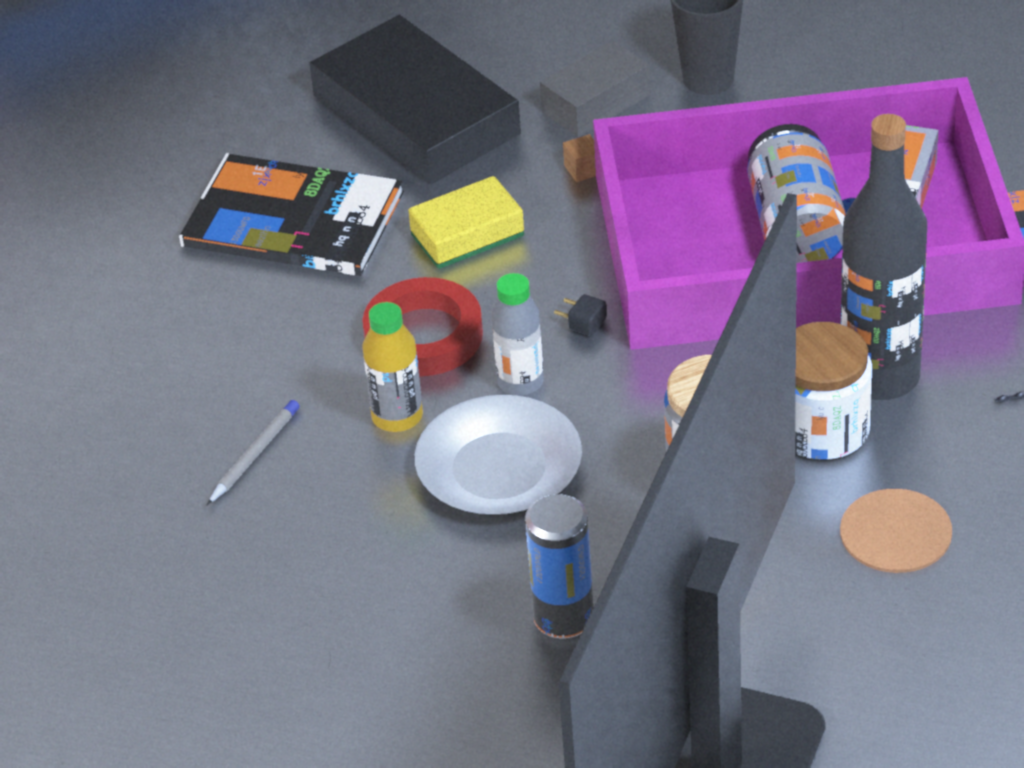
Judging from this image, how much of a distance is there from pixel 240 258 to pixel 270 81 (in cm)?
28.4

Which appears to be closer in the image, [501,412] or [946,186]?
[501,412]

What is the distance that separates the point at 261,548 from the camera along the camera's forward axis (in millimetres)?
2765

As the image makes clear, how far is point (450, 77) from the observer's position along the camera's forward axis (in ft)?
10.398

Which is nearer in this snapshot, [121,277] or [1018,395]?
[1018,395]

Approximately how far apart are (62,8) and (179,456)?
731mm

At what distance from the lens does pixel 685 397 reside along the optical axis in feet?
8.830

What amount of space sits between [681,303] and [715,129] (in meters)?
0.257

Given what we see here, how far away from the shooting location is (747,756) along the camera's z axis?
2546 millimetres

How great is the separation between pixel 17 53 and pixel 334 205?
46.6 centimetres

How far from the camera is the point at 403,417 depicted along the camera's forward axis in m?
2.851

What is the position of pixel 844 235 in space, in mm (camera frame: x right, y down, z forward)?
(300, -134, 2753)

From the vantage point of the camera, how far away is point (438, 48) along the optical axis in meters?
3.206

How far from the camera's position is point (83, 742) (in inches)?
102.87

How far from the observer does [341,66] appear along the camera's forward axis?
3194 millimetres

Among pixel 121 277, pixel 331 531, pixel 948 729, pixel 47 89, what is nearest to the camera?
pixel 948 729

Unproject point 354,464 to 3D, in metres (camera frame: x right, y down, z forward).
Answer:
(-0.146, 0.075, 2.835)

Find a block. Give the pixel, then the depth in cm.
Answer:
[580,157], 308.8 cm
